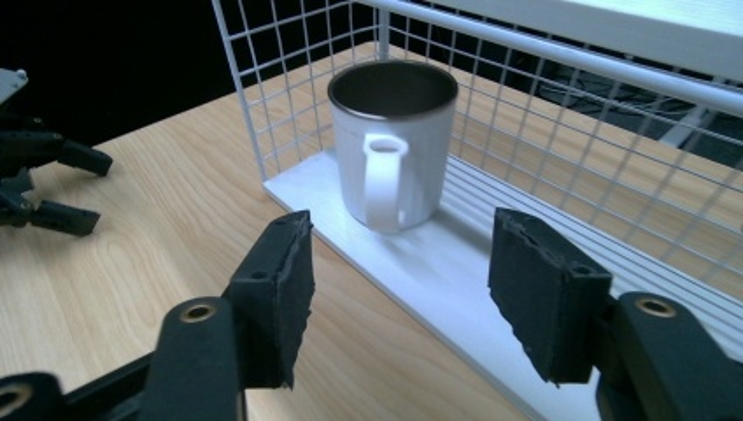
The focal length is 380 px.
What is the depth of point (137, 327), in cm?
26.1
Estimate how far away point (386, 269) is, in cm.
27.5
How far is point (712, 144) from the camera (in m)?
1.228
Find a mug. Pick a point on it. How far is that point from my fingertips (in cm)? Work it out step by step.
Where the fingertips would meet: pixel (401, 232), depth ≈ 11.2 cm
Mug: pixel (393, 95), depth ≈ 29.8 cm
Ahead = object depth - fingertip depth = 29.8 - 11.2 = 18.6 cm
Right of the fingertips ≈ 0.9 cm
Down from the fingertips ≈ -9.6 cm
Total distance = √(ahead² + right² + down²) = √(18.6² + 0.9² + (-9.6)²) = 21.0 cm
